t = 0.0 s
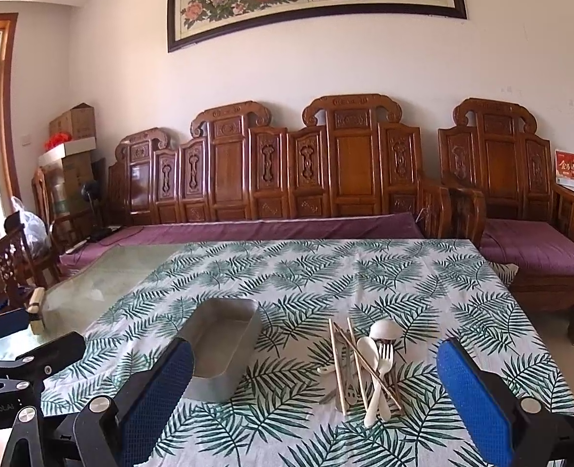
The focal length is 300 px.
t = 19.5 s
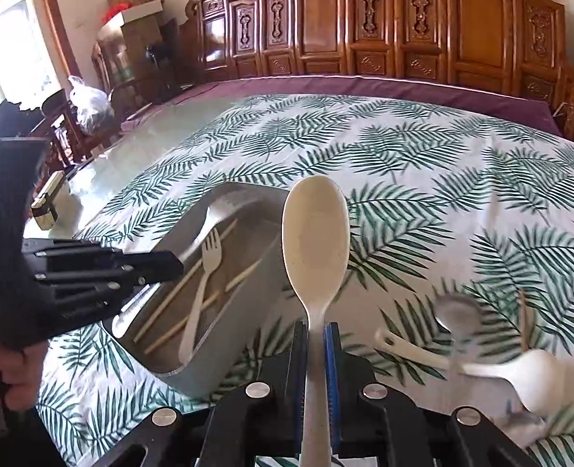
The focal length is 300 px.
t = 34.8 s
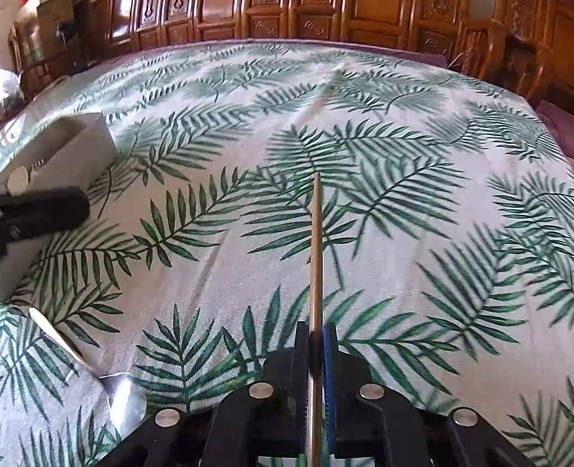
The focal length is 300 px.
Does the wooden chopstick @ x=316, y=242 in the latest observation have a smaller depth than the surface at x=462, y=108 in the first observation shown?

yes

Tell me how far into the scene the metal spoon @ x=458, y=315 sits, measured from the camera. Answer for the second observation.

0.21 meters

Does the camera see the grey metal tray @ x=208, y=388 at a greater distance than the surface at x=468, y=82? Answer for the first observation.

no

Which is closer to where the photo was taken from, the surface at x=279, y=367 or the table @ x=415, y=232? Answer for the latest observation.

the surface at x=279, y=367

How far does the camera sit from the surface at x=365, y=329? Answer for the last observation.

0.15 meters

